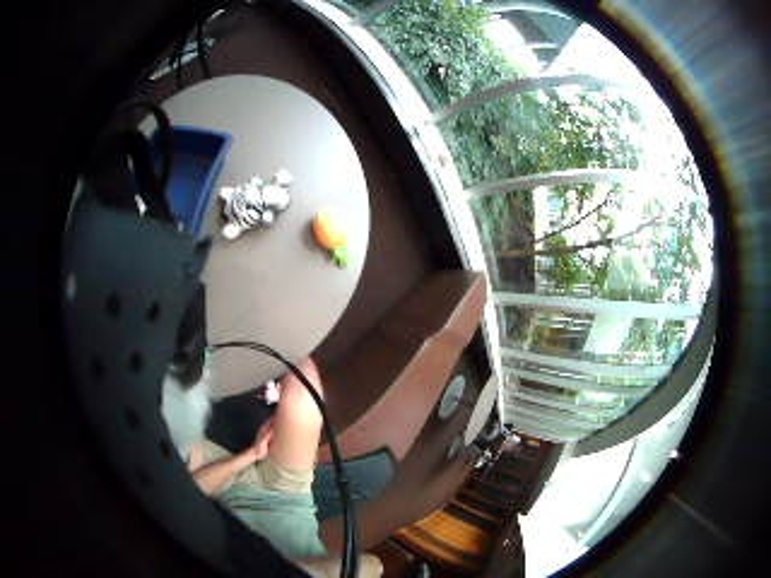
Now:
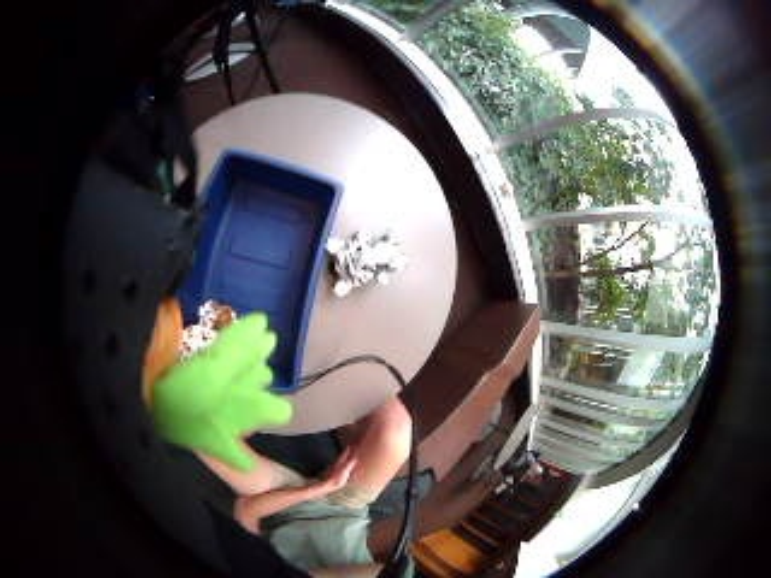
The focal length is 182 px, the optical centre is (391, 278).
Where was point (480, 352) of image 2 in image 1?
[422, 320]
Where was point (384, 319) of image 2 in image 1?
[281, 266]
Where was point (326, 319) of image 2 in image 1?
[220, 262]
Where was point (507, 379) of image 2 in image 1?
[457, 346]
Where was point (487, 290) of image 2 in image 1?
[432, 263]
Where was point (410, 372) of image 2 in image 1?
[323, 327]
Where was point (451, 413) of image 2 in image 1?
[392, 382]
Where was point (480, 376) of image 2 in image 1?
[422, 342]
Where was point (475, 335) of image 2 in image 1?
[418, 305]
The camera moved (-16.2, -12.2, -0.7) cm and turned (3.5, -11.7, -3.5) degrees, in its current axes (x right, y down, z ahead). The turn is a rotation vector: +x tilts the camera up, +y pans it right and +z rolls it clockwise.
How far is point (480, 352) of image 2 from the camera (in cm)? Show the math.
Same point in image 1: (422, 320)
Lens distortion: too large to triangulate
Depth by eye ≈ 96.4 cm
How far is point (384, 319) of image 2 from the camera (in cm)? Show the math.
Same point in image 1: (281, 266)
Lens distortion: too large to triangulate
Depth by eye ≈ 45.9 cm
